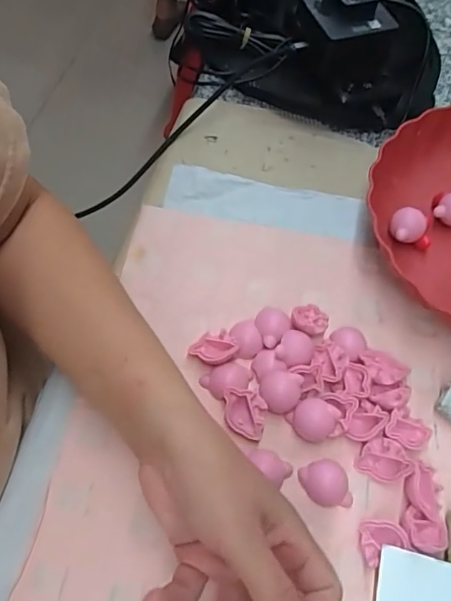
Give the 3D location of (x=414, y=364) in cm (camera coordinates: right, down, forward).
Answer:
(14.7, 4.8, 38.6)

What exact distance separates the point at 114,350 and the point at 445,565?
0.24 meters

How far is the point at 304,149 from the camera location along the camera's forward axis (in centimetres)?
47.4

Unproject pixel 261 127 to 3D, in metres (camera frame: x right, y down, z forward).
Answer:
(0.037, -0.175, 0.485)

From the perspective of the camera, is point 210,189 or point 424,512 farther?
point 210,189

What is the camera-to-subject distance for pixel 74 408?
1.127 ft

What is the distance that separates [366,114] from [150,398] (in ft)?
1.21

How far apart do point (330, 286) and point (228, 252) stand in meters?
0.09

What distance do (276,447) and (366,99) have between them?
35.6 centimetres

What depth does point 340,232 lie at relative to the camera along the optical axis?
0.44 metres

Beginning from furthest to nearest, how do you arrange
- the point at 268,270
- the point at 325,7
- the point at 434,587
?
the point at 325,7 > the point at 268,270 > the point at 434,587

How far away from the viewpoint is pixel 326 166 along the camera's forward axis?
465 millimetres

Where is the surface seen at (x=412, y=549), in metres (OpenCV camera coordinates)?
(0.116, 0.153, 0.315)

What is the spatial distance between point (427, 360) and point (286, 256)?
13.9 centimetres

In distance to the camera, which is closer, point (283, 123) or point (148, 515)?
point (148, 515)

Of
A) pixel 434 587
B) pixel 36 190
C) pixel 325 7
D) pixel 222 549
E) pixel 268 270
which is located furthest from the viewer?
pixel 325 7

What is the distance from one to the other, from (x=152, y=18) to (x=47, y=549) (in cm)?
169.4

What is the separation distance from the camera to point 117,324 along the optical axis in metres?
0.31

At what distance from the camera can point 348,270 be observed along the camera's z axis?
1.373 feet

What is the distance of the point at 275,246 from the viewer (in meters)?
0.42

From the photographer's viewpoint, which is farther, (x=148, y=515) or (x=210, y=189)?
(x=210, y=189)

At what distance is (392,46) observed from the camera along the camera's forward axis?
46.7cm

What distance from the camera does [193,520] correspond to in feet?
0.82
